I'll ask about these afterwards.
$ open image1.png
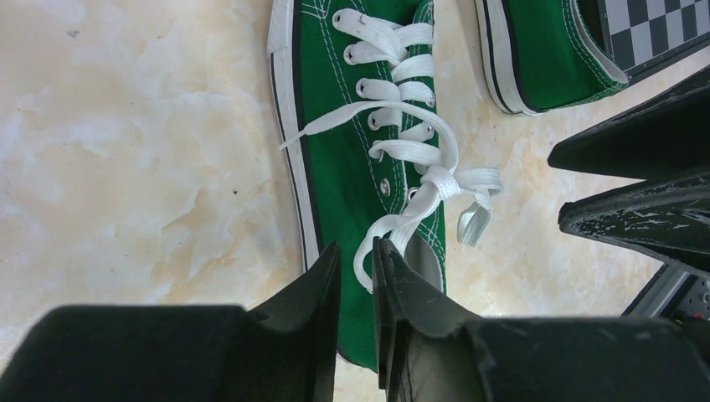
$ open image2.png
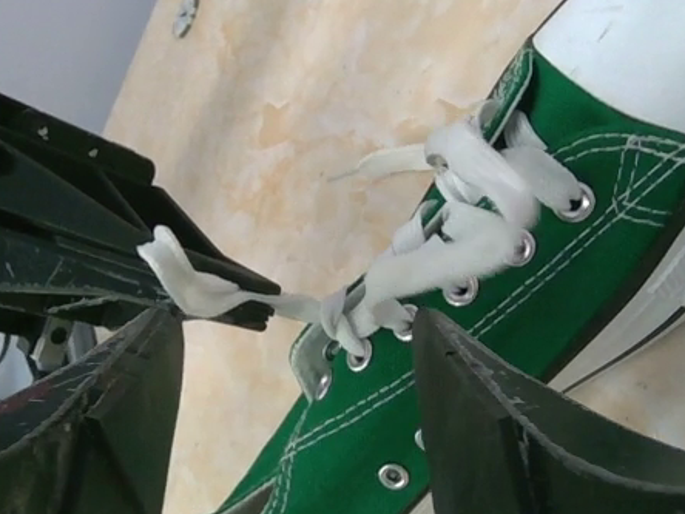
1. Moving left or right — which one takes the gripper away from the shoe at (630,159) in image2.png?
left
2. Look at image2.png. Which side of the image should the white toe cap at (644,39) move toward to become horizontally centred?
left
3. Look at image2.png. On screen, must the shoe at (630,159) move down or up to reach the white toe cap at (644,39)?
up
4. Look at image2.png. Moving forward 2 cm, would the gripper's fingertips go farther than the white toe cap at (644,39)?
no
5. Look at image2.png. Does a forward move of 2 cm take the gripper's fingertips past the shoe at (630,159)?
no
